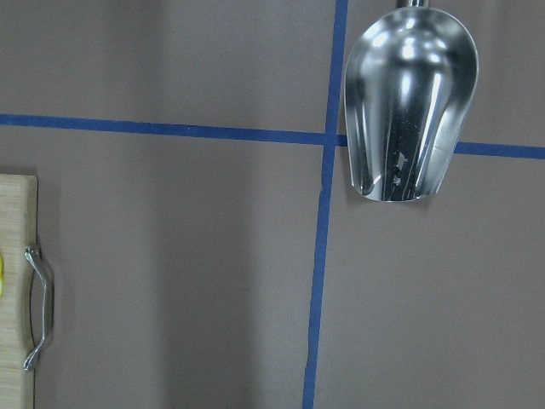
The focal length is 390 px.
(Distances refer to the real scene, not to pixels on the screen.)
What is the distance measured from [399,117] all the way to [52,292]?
1.123ft

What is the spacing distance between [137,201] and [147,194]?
11 millimetres

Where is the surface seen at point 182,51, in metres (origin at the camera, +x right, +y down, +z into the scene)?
(-0.079, -0.131, 0.341)

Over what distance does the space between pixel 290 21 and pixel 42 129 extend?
0.24 metres

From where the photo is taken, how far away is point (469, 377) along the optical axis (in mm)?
347

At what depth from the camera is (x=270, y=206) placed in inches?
13.66

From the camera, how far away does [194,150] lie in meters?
0.35

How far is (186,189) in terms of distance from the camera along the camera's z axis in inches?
13.80

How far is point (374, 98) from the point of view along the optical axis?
298 mm

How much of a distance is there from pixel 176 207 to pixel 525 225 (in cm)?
30.2

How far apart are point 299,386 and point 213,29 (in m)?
0.33

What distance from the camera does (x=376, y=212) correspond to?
341 mm

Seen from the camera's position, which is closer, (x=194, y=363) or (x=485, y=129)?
(x=485, y=129)

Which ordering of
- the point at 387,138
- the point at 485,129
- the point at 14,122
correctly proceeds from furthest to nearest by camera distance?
the point at 14,122, the point at 485,129, the point at 387,138

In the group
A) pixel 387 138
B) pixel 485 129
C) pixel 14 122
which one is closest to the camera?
pixel 387 138

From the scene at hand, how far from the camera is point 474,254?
0.34 m

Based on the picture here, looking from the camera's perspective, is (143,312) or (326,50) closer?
(326,50)

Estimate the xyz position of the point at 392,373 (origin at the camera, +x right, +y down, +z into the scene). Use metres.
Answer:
(0.107, 0.152, 0.352)

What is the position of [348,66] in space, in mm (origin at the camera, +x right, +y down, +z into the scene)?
(57, -104, 298)

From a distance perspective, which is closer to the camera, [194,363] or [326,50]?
[326,50]

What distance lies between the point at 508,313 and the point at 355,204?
0.537ft

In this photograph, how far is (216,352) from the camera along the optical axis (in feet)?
1.18

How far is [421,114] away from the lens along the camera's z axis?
0.30m
